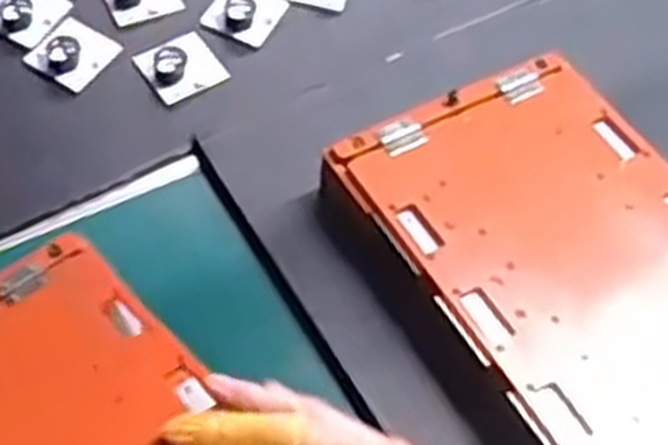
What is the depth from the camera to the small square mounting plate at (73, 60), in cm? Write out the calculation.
Opposite edges: (96, 31), (47, 79)
Physical span across the line of sight ~ 4.5 cm
Apparent span = sqrt((96 - 47)**2 + (79 - 31)**2) = 69 px
Focal length ~ 1080 px
Distance from the camera = focal length * physical span / apparent span = 1080 * 4.5 / 69 = 70.4 cm
